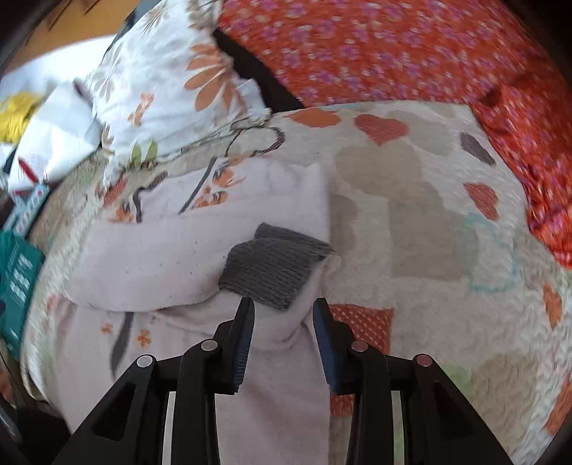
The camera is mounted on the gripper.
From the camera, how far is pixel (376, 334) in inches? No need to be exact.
6
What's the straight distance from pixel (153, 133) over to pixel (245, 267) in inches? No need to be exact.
15
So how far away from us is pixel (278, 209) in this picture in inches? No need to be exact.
9
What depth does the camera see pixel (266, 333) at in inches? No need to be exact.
6
